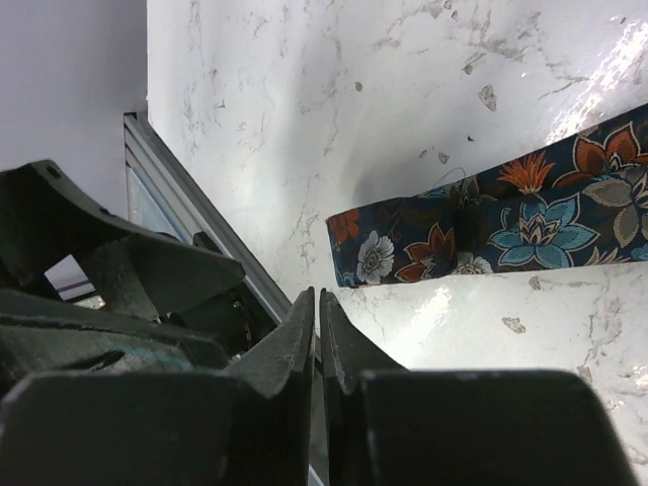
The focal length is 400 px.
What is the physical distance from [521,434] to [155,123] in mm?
484

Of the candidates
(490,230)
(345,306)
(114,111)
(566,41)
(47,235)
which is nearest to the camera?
(566,41)

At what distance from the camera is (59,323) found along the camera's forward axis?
125 millimetres

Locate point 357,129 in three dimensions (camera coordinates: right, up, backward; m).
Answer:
(0.020, 0.065, -0.225)

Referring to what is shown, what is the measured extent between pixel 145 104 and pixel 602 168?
0.530 m

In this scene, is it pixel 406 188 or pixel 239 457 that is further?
pixel 406 188

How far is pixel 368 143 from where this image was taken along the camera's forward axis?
222mm

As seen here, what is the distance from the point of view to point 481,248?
0.174 metres

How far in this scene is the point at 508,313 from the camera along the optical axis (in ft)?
0.617

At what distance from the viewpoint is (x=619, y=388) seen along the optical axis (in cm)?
16.1

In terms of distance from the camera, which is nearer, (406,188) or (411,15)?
(411,15)

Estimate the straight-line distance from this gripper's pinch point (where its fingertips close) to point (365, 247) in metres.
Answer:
0.040

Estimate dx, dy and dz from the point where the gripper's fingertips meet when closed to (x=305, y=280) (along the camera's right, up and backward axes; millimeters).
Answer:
(-11, -8, -162)

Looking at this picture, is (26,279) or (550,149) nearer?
(550,149)

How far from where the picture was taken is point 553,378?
34 millimetres

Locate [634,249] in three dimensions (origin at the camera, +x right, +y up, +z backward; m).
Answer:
(0.104, -0.002, -0.131)

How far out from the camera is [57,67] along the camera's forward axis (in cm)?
42.7

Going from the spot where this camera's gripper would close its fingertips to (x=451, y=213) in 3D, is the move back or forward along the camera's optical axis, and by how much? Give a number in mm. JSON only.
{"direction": "forward", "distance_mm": 29}

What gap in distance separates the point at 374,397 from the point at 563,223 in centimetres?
14.1

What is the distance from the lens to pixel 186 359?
138mm

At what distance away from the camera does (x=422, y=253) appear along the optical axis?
0.541 feet

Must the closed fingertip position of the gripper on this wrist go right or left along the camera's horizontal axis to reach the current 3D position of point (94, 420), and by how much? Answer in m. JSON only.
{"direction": "left", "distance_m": 0.016}

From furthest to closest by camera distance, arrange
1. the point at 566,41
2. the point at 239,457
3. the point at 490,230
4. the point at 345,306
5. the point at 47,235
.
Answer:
the point at 345,306 → the point at 47,235 → the point at 490,230 → the point at 566,41 → the point at 239,457

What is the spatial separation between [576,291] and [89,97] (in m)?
0.531

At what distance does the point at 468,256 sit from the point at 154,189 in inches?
17.16

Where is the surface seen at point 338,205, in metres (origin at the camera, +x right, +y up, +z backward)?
(0.011, 0.025, -0.255)

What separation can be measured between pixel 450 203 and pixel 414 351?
0.106 m
